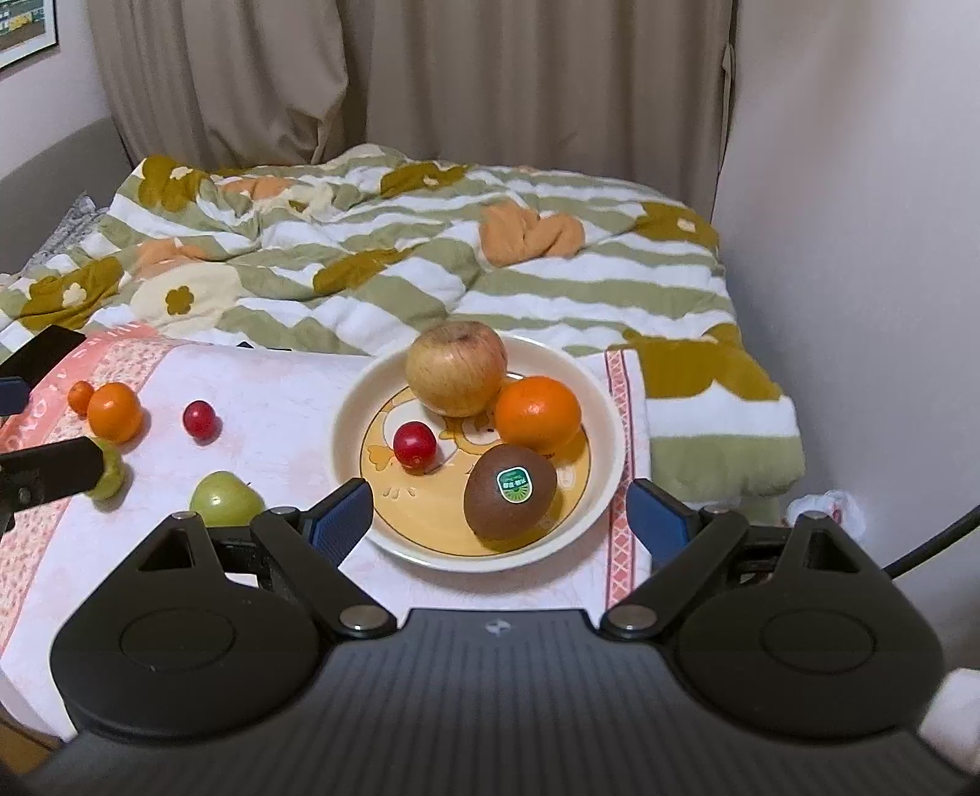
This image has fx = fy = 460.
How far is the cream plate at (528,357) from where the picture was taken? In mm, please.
364 mm
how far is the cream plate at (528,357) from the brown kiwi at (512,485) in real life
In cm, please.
13.4 cm
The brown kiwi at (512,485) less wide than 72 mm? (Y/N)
Y
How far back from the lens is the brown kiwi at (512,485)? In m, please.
0.256 m
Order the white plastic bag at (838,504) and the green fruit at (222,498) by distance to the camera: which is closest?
the green fruit
